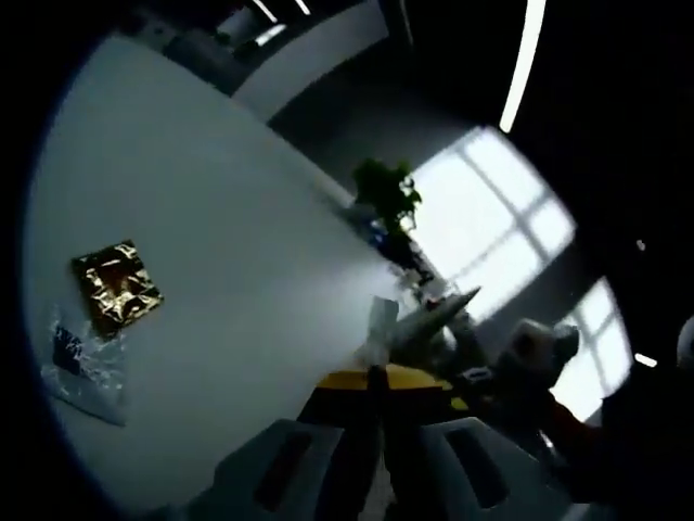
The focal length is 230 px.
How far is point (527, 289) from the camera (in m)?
2.02
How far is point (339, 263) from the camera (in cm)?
51.0
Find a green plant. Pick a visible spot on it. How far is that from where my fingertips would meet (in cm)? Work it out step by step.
Where the fingertips would meet: at (365, 355), depth ~ 12.4 cm
Green plant: at (386, 189), depth ~ 98.0 cm
Forward = object depth - fingertip depth = 98.0 - 12.4 = 85.6 cm
Right of the fingertips ~ 7.6 cm
Down from the fingertips ~ -39.3 cm
Straight-line distance = sqrt(forward**2 + right**2 + down**2) = sqrt(85.6**2 + 7.6**2 + (-39.3)**2) = 94.5 cm
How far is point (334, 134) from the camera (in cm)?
247.0
